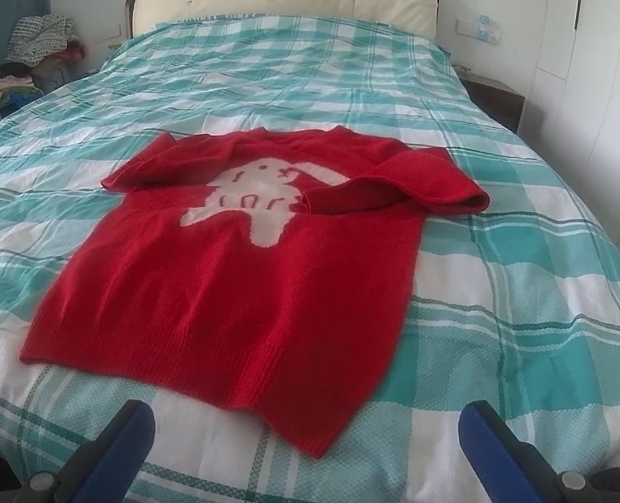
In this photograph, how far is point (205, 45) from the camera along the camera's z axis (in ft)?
4.755

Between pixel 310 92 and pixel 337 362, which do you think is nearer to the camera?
pixel 337 362

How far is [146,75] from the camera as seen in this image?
3.946ft

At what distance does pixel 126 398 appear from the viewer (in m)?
0.206

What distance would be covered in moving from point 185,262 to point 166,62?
1465 mm

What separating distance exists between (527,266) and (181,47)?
68.35 inches

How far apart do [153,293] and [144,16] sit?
208.6 cm

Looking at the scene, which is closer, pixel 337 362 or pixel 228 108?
pixel 337 362

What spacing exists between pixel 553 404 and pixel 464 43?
206.2 centimetres

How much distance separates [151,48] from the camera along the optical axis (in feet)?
4.859

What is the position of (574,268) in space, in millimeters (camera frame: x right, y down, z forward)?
(304, 9, 331)

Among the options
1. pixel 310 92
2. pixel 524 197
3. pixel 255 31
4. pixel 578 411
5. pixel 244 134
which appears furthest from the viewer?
pixel 255 31

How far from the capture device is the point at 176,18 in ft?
5.147

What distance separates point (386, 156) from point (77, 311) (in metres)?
0.430

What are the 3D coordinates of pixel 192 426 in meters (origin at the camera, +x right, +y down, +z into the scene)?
(-0.075, 0.109, 0.198)

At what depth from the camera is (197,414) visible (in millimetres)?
205

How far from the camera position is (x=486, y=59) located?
5.497 feet

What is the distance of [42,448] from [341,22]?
5.855ft

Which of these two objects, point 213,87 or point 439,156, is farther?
point 213,87

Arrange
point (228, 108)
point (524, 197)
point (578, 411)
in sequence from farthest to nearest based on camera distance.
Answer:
point (228, 108) → point (524, 197) → point (578, 411)

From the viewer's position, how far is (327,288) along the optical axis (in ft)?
0.892

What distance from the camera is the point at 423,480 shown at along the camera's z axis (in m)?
0.185

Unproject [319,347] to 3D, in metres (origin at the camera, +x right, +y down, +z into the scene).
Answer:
(0.006, 0.065, 0.236)
